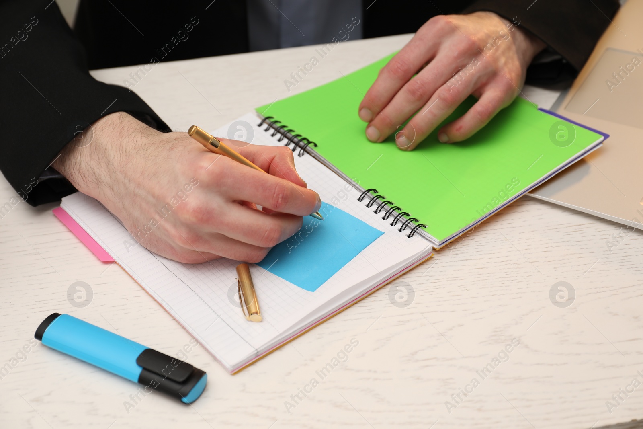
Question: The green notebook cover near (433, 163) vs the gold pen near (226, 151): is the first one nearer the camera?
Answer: no

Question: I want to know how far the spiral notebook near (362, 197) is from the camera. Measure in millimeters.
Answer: The spiral notebook near (362, 197) lies at roughly 412 mm from the camera.

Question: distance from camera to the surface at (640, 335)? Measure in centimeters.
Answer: From the lens, the surface at (640, 335) is about 33.8 cm away.

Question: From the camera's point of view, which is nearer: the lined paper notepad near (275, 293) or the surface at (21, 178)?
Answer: Of the lined paper notepad near (275, 293) and the surface at (21, 178), the shallower in depth is the lined paper notepad near (275, 293).

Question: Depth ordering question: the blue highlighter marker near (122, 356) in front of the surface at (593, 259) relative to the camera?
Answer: yes

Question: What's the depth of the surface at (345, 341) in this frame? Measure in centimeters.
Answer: The estimated depth of the surface at (345, 341) from the camera is 33.6 cm.

